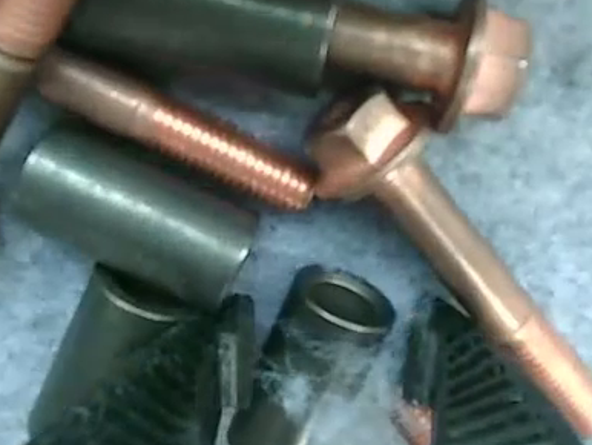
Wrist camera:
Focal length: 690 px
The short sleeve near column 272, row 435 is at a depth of 114 mm.
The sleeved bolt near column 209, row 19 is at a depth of 85 mm.
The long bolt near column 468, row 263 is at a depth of 102 mm.
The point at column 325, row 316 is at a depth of 107 mm.
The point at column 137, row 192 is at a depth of 98 mm.
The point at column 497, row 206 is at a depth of 107 mm.
